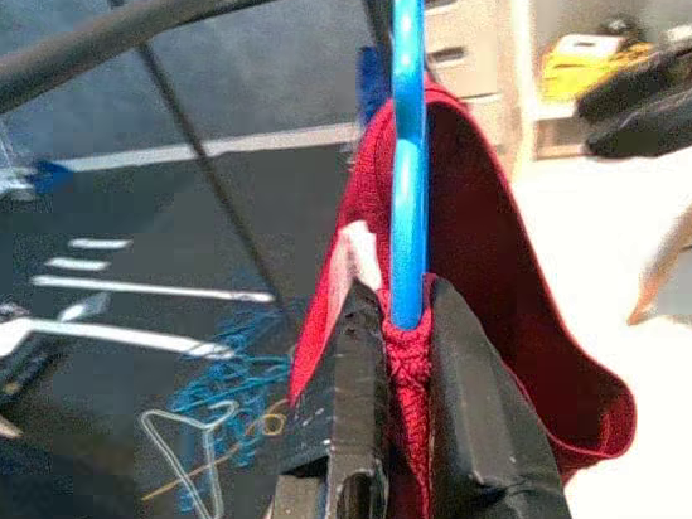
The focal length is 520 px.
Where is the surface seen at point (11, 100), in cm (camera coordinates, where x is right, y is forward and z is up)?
(-13.6, 20.4, 6.5)

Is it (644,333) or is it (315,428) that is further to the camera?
(644,333)

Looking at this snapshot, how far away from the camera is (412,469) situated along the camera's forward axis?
0.074m

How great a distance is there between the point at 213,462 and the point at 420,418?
3.522 ft

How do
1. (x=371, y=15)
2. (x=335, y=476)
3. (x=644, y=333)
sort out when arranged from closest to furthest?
(x=335, y=476)
(x=371, y=15)
(x=644, y=333)

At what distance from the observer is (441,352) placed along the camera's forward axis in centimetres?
7.5

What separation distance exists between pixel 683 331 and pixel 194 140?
997mm

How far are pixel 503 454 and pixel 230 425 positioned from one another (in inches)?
43.81

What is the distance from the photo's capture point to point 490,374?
0.071 meters

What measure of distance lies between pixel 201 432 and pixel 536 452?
44.92 inches

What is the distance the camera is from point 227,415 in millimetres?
1110

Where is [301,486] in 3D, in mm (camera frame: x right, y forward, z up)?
(-5, 63, -28)

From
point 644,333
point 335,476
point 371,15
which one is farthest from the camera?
point 644,333

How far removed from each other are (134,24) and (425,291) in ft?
0.800

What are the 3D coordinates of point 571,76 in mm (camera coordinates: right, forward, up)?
(645, 1455, 525)

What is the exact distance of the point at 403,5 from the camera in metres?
0.093

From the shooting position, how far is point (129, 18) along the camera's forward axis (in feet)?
0.836

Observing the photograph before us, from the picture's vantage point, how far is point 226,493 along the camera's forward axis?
0.984 metres

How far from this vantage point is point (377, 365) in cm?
7.2

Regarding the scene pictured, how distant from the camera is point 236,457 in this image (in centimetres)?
103.4

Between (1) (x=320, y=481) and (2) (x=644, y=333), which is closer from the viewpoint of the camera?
(1) (x=320, y=481)

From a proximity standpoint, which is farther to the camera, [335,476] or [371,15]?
[371,15]
